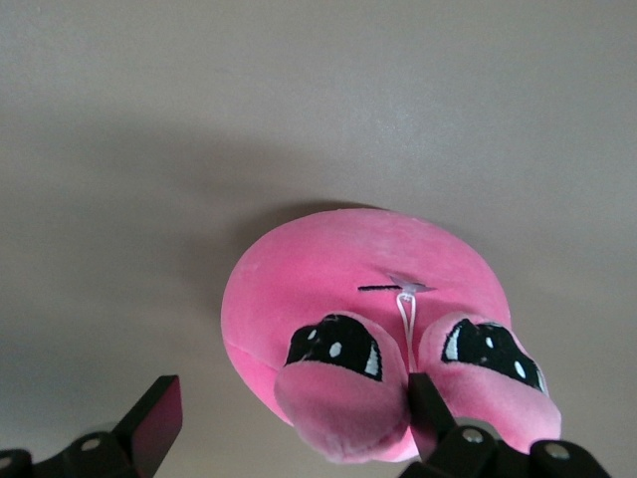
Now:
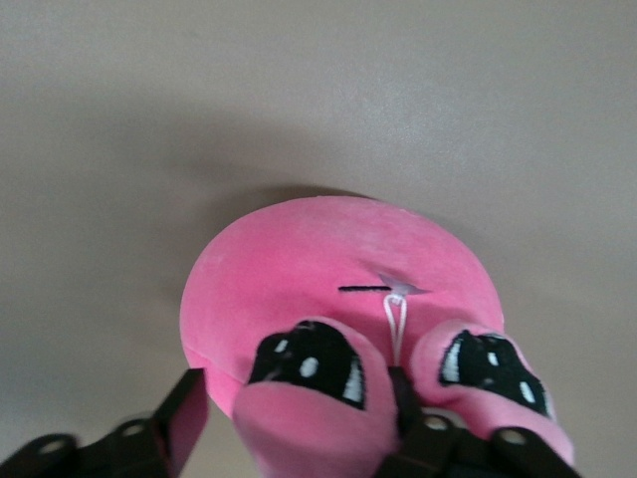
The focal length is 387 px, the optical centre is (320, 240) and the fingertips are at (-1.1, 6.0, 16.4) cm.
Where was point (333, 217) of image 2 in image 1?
[352, 227]
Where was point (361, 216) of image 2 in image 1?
[377, 226]
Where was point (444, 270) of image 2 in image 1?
[451, 270]
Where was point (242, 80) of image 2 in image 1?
[268, 108]
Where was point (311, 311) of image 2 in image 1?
[335, 307]
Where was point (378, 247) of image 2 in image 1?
[392, 252]
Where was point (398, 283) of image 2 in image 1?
[408, 283]
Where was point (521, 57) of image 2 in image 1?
[515, 78]
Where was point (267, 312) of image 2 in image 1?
[298, 309]
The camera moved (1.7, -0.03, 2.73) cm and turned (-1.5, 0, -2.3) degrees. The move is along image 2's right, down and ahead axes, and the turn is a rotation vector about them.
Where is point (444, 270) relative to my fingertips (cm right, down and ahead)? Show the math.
Same point in image 1: (451, 270)
Lens distortion: small
Corrected for the turn = (451, 270) rotated by (1.5, 0, 2.3) degrees = (450, 265)
Parallax in x = 450 - 444 = 6 px, too small to triangulate
Estimated depth ≈ 18.4 cm
Right of the camera = (x - centre x) · depth / focal length = (444 - 320) · 18.4 / 387 = 5.9 cm
Down from the camera = (y - centre y) · depth / focal length = (270 - 240) · 18.4 / 387 = 1.4 cm
From the fingertips = (right, down, depth) - fingertips = (5.9, 1.4, 18.4) - (-1.1, 6.0, 16.4) = (7.0, -4.6, 2.0) cm
If I closed now, would that point be between the fingertips? no
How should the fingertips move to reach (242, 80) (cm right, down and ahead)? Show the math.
Same point in image 1: (268, 108)
Lens distortion: small
Corrected for the turn = (268, 108) rotated by (1.5, 0, 2.3) degrees = (273, 95)
Parallax in x = 273 - 242 = 31 px
Pixels from centre = 273 - 320 = -47 px
Depth = (focal length · move right - pixels from centre · move ahead) / parallax = (387 · 1.7 - (-47) · 2.73) / 31 = (657.9 - (-128.31)) / 31 = 786.21 / 31 = 25.4 cm
Right of the camera = (x - centre x) · depth / focal length = (242 - 320) · 25.4 / 387 = -5.1 cm
Down from the camera = (y - centre y) · depth / focal length = (80 - 240) · 25.4 / 387 = -10.5 cm
From the fingertips = (right, down, depth) - fingertips = (-5.1, -10.5, 25.4) - (-1.1, 6.0, 16.4) = (-4.0, -16.5, 9.0) cm
If I closed now, would that point be between the fingertips? no
